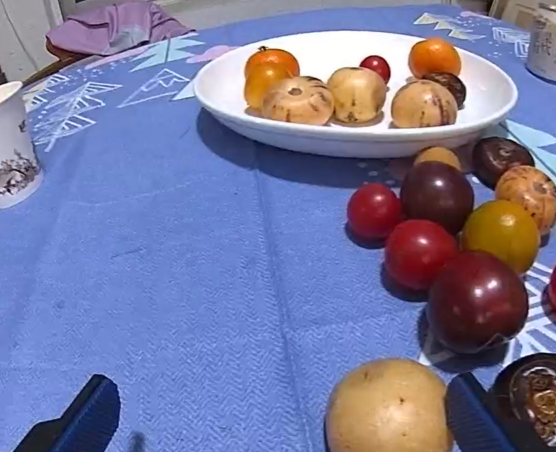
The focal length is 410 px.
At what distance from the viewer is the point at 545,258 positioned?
18.3 centimetres

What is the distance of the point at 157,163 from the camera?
28.5 cm

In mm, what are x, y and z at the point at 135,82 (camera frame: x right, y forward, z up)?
(-167, 446, 173)

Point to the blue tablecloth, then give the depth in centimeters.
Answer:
[167, 295], 18.6 centimeters

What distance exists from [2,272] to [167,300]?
121 millimetres

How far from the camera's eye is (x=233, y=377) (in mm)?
150

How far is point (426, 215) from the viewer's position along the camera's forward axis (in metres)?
0.180

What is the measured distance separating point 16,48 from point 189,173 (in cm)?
135.8

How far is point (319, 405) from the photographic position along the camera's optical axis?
0.137m

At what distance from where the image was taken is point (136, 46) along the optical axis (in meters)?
0.997

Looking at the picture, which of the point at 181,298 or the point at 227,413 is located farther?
the point at 181,298

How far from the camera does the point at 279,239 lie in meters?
0.209

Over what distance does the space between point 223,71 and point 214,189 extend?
0.152m

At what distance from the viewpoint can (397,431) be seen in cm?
10.1

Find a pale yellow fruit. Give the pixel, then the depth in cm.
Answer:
(388, 425), 10.3 cm

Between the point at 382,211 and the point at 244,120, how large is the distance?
0.330ft

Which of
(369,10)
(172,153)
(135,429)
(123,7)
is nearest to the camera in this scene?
(135,429)

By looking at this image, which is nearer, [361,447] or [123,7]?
[361,447]

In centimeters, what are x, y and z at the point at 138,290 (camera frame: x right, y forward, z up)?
(-6.8, 19.0, -3.0)
